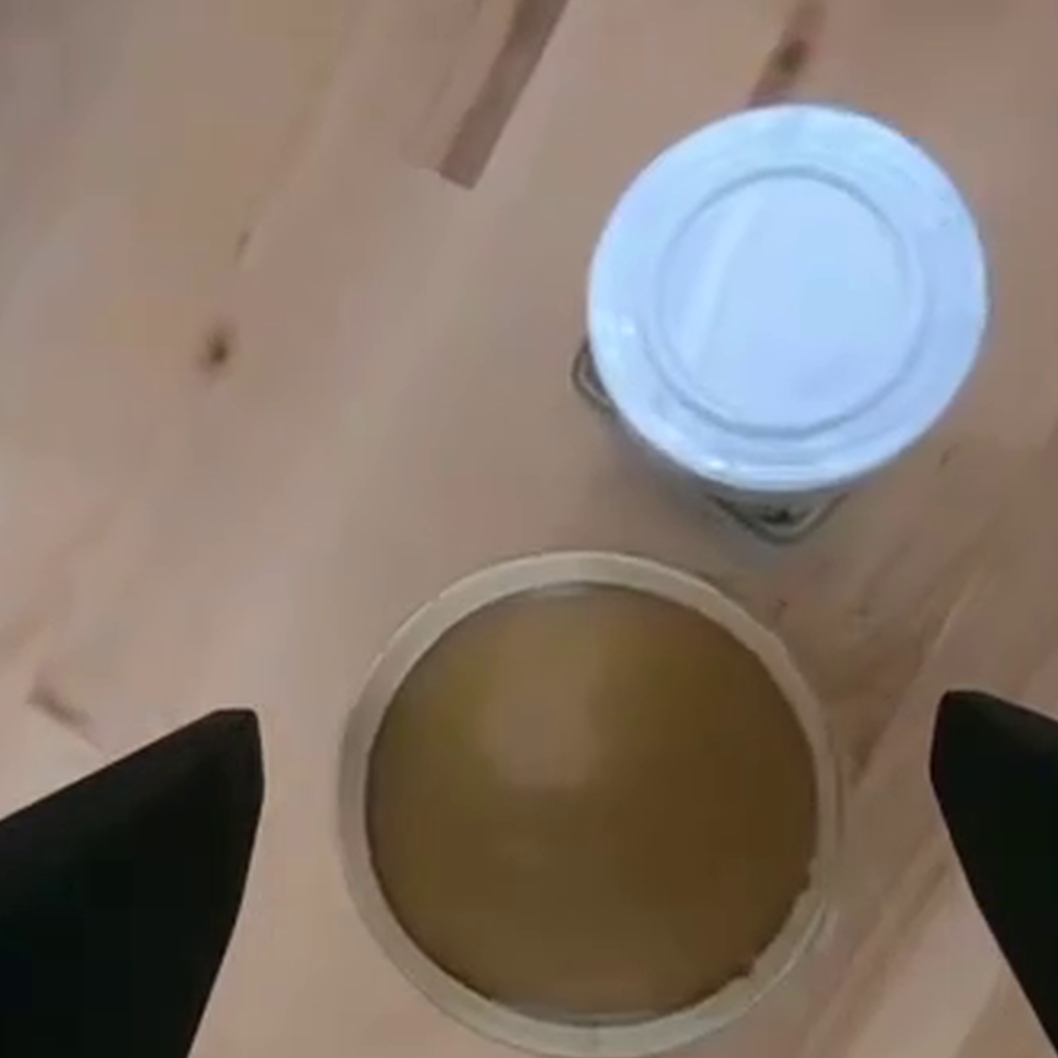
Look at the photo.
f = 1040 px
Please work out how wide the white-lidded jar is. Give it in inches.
1.8

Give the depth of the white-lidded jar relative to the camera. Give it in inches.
4.7

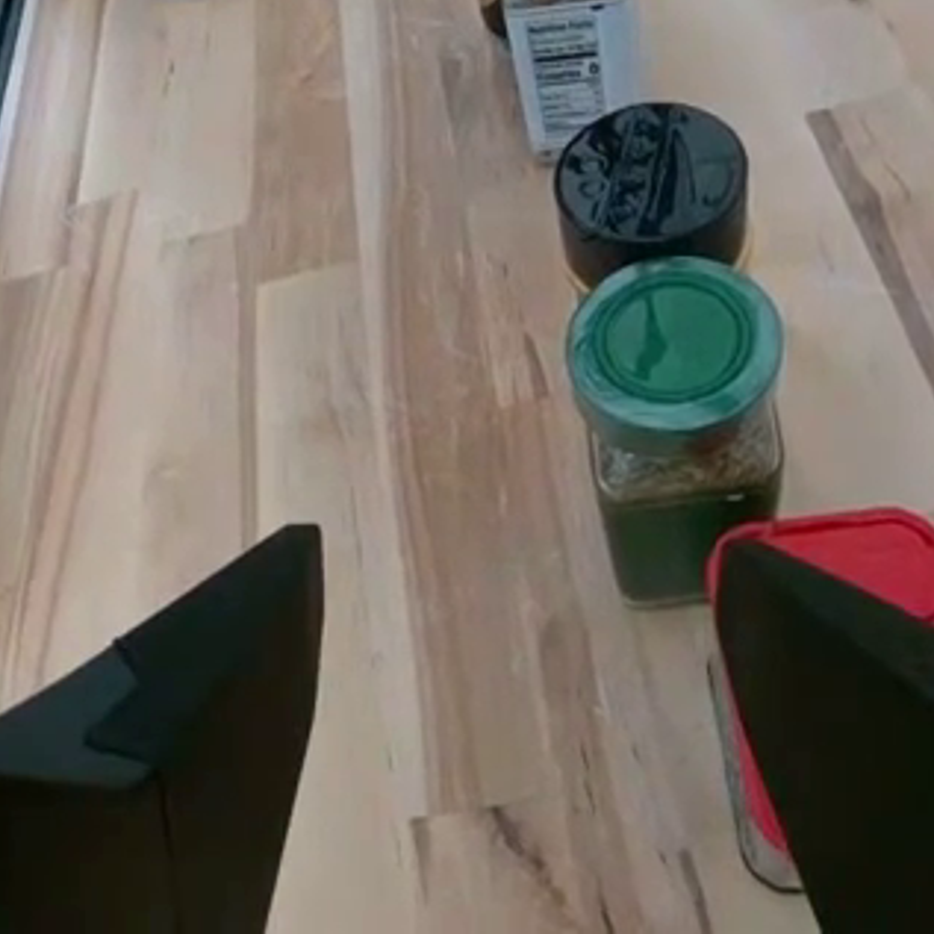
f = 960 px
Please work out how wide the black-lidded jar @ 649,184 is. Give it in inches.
1.7

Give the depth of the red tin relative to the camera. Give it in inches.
7.6

